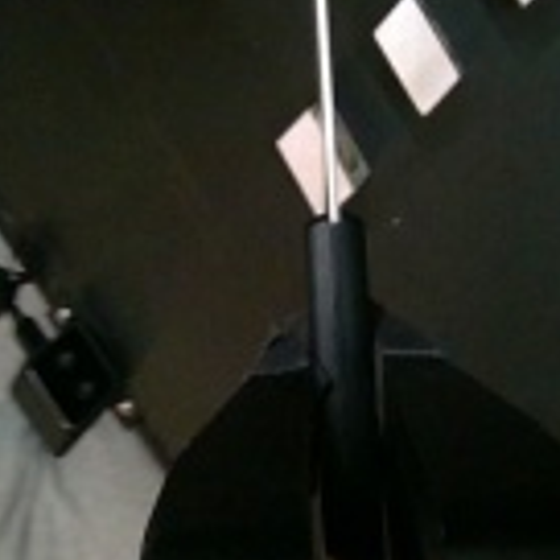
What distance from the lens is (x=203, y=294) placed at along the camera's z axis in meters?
0.379

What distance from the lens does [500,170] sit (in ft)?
1.028

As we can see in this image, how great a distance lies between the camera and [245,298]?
0.371 metres

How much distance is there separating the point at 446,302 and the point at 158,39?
18.8cm

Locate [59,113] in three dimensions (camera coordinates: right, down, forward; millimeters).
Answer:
(-129, -73, 384)

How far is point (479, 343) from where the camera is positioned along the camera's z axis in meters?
0.334

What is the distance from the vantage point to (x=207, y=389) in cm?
39.1

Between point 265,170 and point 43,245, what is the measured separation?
152 mm

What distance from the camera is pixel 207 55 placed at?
348mm

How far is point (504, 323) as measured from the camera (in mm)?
328

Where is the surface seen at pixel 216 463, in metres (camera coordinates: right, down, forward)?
(-0.008, 0.018, 0.086)

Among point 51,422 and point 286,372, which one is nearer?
point 286,372

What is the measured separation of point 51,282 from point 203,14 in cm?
16.2

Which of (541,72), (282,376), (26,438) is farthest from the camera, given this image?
(26,438)

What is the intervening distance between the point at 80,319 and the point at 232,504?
0.350m

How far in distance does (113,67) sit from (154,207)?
0.063 metres

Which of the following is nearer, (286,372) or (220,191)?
(286,372)

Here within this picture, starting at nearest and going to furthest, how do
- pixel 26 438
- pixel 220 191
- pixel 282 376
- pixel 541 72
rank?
pixel 282 376, pixel 541 72, pixel 220 191, pixel 26 438

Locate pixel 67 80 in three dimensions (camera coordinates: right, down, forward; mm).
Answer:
(-122, -87, 378)

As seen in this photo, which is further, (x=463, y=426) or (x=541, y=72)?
(x=541, y=72)

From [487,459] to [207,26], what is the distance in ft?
0.968

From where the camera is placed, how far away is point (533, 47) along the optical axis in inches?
11.71

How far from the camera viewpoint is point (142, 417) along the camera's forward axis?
410 millimetres
